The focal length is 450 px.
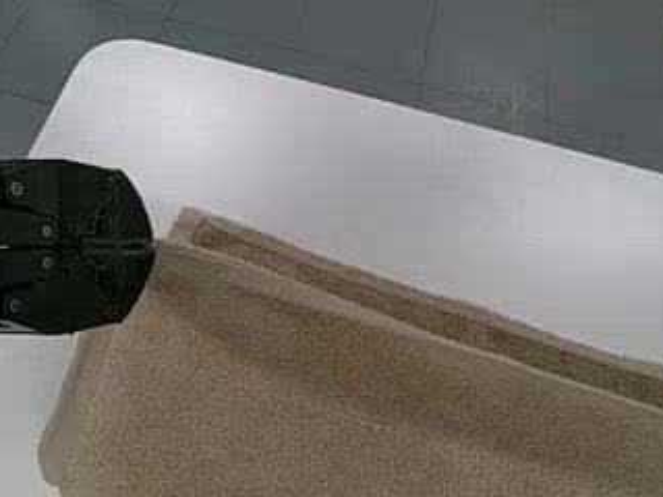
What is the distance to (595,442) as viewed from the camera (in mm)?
268

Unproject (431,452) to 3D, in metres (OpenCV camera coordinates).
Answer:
(0.057, 0.117, 0.260)

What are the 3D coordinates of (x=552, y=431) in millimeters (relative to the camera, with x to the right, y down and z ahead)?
(127, 106, 267)

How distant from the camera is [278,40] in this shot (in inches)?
54.67

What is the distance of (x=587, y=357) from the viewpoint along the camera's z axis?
28.7 cm

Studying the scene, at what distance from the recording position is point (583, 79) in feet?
4.971

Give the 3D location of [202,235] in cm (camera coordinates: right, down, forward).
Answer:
(-8.3, -0.9, 28.1)

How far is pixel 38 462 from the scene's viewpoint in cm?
22.8

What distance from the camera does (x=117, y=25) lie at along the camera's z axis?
1.332 m

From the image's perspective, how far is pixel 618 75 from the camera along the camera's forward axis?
1546 millimetres

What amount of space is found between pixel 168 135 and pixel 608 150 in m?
1.488

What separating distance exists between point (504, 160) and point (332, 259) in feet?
0.491

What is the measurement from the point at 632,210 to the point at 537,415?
172 millimetres

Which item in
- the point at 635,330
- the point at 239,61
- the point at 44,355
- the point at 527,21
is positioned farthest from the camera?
the point at 527,21

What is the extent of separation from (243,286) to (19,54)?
1.441 metres

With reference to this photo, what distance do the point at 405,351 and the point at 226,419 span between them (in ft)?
0.359

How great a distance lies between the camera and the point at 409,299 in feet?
0.937

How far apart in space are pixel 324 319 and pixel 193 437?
98mm

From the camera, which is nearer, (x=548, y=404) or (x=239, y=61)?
(x=548, y=404)

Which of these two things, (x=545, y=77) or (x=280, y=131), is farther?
(x=545, y=77)

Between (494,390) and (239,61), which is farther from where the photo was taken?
(239,61)

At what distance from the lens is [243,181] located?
29.9 centimetres

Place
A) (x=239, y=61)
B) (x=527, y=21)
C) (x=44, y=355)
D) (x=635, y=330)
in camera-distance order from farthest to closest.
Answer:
(x=527, y=21) → (x=239, y=61) → (x=635, y=330) → (x=44, y=355)
